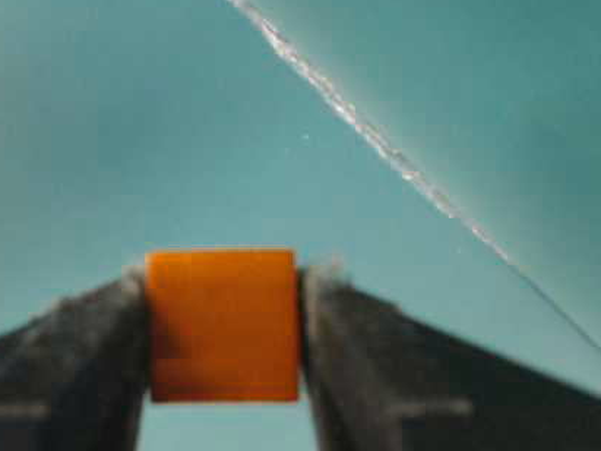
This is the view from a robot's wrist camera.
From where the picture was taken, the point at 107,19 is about 31.4 cm away.
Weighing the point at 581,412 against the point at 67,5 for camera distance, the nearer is the point at 581,412.
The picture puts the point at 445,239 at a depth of 31.0 cm.
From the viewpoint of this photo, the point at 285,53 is 31.2 cm away.
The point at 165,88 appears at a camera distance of 31.2 cm.
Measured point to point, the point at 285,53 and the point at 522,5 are 7.5 cm apart.
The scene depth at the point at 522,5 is 29.5 cm.
